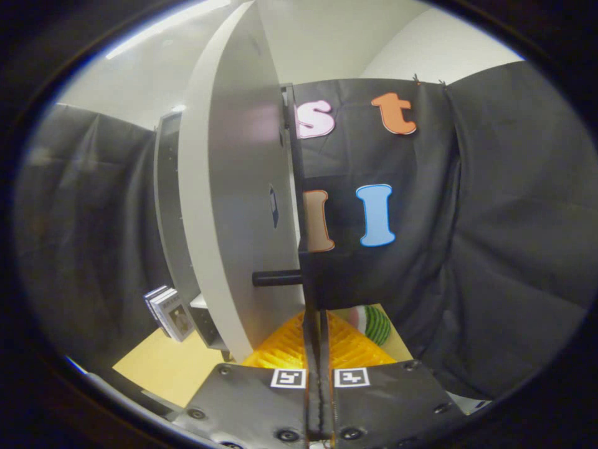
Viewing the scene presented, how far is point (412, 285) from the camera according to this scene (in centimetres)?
82.6

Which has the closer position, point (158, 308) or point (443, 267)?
point (158, 308)

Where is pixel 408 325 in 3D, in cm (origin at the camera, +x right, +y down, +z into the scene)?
(61.2, 65.5, 90.1)

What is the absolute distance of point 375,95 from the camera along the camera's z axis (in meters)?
0.666

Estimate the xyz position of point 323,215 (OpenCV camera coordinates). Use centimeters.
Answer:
(10.4, -4.4, 86.0)

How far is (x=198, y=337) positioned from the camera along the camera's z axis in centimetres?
67.4

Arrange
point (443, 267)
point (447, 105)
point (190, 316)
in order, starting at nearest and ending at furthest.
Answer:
point (190, 316) < point (447, 105) < point (443, 267)

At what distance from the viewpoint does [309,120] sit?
76.3 centimetres

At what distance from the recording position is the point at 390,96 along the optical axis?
2.116 ft

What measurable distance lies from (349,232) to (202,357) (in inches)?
34.03

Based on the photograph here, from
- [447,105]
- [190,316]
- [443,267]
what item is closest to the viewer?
[190,316]

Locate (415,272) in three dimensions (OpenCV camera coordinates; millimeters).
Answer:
(537, 254, 809)

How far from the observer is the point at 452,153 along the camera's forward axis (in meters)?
0.613

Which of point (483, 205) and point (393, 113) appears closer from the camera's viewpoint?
point (483, 205)

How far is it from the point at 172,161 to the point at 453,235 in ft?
3.511

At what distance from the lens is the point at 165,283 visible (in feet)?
3.163

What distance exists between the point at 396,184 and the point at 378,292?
587 millimetres

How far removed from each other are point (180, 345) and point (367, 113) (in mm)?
1367

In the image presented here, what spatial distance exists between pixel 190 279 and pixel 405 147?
942 millimetres

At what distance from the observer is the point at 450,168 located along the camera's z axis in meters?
0.636

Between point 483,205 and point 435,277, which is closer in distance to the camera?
point 483,205

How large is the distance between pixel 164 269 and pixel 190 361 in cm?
66.1

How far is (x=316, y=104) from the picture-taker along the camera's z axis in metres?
0.736
